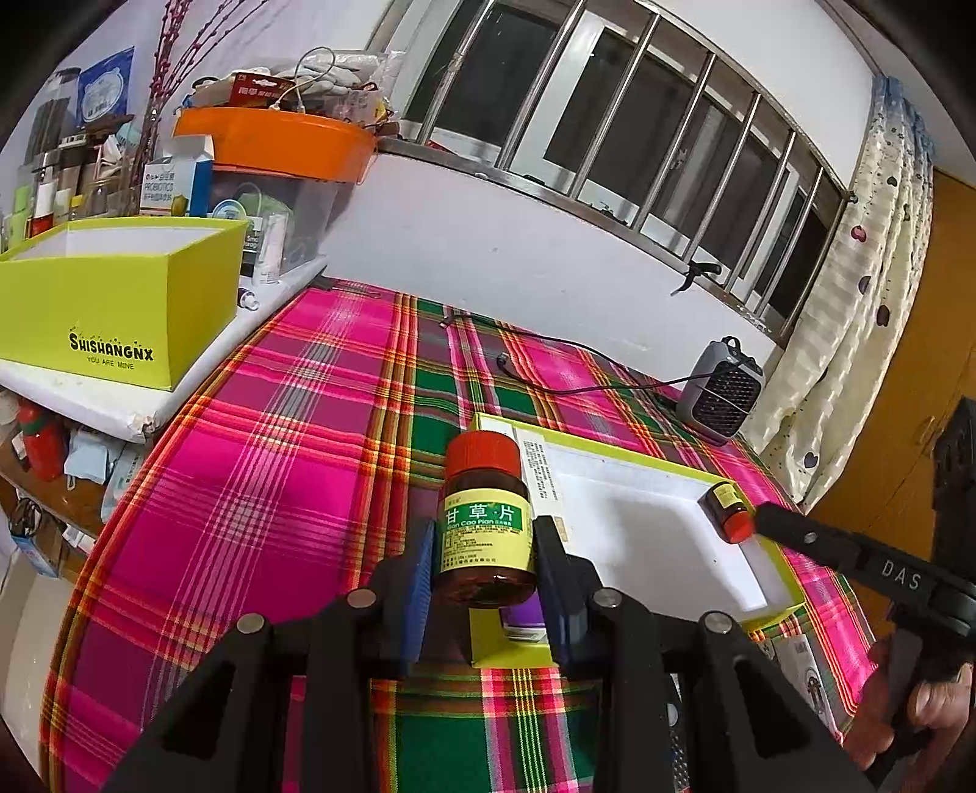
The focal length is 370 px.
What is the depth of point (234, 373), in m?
0.231
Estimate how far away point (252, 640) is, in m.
0.059
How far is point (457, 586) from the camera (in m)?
0.098
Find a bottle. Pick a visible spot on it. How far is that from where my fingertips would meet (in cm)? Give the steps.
Where the fingertips would meet: pixel (482, 526), depth: about 13.1 cm
Bottle: pixel (482, 565), depth: about 9.6 cm
Ahead = object depth - fingertip depth = 9.6 - 13.1 = -3.5 cm
Right of the fingertips: about 0.0 cm
Down from the fingertips: about 0.2 cm
Total distance = sqrt(ahead^2 + right^2 + down^2) = sqrt((-3.5)^2 + 0.0^2 + 0.2^2) = 3.5 cm
